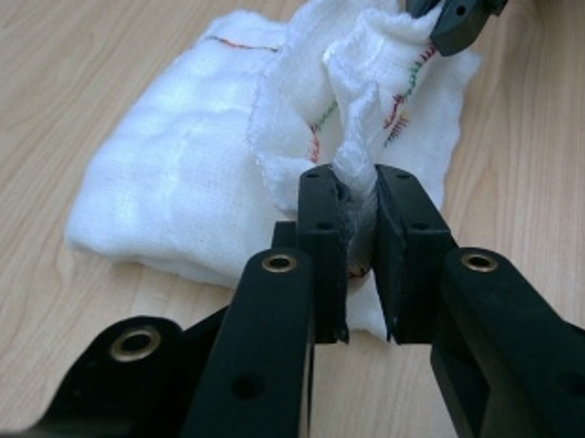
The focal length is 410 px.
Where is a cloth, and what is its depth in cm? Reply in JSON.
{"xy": [331, 87], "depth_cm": 12.3}
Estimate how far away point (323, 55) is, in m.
0.121
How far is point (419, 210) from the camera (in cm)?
8.4
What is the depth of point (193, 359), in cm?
6.6
